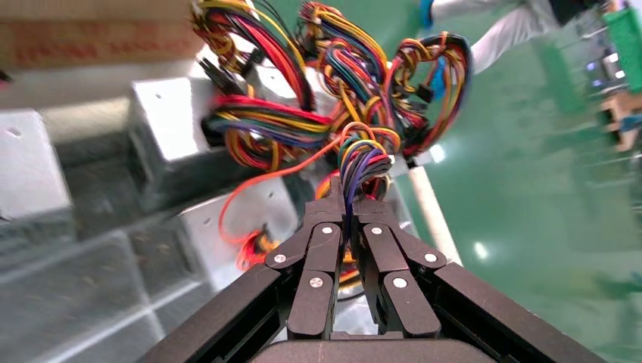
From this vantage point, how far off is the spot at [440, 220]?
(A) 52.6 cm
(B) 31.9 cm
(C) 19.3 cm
A
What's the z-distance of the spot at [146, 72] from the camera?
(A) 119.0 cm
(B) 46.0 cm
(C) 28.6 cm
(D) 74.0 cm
B
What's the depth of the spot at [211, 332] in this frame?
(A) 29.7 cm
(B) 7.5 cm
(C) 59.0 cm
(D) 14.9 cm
B
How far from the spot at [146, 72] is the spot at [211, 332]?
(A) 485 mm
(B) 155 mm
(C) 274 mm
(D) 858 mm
A
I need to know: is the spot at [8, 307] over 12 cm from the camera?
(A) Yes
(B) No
A
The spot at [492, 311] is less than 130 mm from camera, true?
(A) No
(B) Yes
B
